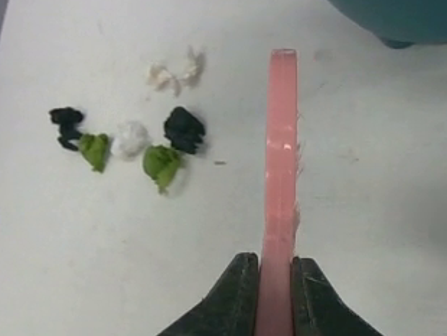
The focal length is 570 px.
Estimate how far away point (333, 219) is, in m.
0.437
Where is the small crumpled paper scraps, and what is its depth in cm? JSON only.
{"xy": [128, 137], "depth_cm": 56.5}
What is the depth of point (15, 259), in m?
0.614
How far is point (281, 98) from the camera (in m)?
0.178
